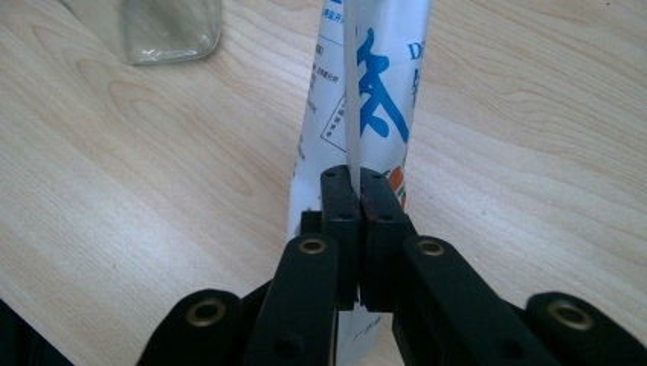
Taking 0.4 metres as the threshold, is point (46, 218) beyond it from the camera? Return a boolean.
false
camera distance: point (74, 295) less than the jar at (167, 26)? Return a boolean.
true
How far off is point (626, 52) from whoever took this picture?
about 0.223 metres
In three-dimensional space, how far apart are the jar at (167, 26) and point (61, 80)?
about 0.080 metres
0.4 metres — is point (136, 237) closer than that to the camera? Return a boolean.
true
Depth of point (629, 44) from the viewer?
about 0.225 metres
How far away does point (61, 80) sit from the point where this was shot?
about 0.224 metres
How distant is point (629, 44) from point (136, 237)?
about 0.346 metres
